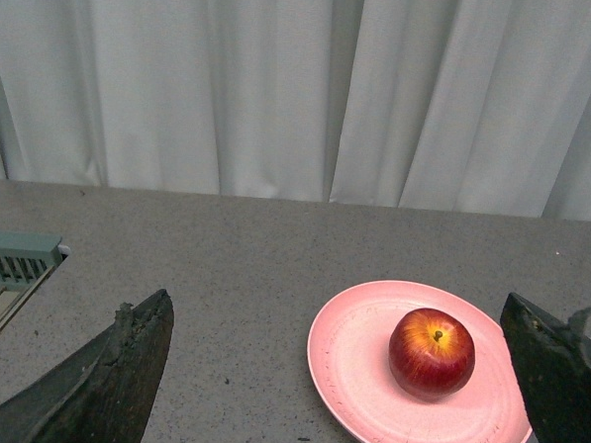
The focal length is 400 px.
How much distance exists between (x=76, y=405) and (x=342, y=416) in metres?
0.33

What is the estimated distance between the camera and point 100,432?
69mm

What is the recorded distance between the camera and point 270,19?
57.5 cm

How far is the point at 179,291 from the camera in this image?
506mm

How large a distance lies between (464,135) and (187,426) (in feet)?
1.90

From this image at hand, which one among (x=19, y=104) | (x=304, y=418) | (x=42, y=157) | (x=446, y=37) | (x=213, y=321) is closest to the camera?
(x=304, y=418)

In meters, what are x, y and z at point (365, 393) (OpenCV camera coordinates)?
(0.070, 0.170, 0.386)

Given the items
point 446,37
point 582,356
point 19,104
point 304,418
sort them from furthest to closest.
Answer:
1. point 19,104
2. point 446,37
3. point 304,418
4. point 582,356

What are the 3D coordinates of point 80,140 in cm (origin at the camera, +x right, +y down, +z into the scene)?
(-38.3, -14.4, 70.6)

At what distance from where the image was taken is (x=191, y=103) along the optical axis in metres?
0.65

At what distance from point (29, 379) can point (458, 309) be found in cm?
47.5

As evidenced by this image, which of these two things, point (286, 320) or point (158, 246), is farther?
point (158, 246)

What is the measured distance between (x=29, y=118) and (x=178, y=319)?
472mm

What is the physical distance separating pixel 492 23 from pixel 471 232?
32.0 centimetres

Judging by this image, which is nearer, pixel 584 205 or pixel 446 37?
pixel 446 37

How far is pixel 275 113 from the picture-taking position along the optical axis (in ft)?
2.12

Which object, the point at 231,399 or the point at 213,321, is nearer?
the point at 231,399

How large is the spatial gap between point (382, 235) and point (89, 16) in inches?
21.89

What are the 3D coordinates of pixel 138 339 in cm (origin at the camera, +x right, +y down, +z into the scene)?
(-3.2, 2.4, 7.9)

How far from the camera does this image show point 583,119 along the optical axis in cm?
65.6

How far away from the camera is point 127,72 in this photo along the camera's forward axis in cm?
62.3

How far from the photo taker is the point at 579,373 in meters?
0.07

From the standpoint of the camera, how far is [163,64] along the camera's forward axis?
61.4 cm
